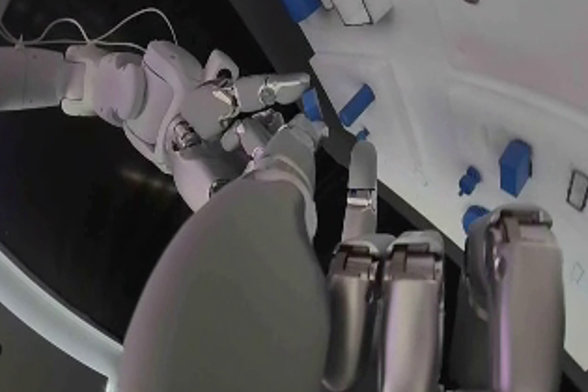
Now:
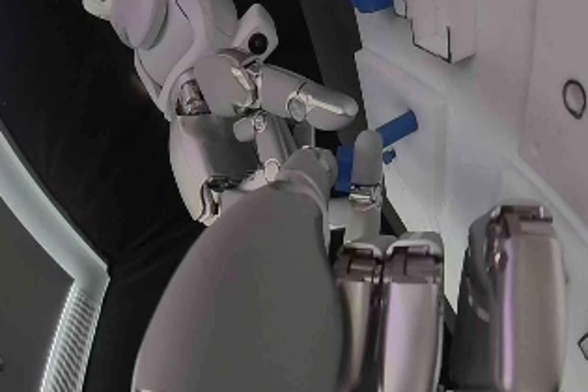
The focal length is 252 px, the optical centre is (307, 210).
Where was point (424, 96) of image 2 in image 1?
[369, 64]
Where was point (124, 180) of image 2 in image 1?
[134, 267]
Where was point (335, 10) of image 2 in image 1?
[283, 32]
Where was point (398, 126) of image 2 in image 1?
[359, 100]
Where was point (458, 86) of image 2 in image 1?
[390, 42]
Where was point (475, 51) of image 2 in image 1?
[391, 5]
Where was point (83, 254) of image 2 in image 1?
[111, 351]
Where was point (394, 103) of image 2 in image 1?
[350, 84]
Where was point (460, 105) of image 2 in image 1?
[398, 56]
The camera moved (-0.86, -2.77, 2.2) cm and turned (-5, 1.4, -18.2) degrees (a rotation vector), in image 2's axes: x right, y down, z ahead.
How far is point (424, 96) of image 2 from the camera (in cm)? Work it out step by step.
Same point in image 1: (369, 64)
Lens distortion: too large to triangulate
Depth by eye ≈ 17.8 cm
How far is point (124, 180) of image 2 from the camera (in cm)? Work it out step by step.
Same point in image 1: (134, 267)
Lens distortion: too large to triangulate
Depth by eye ≈ 100.9 cm
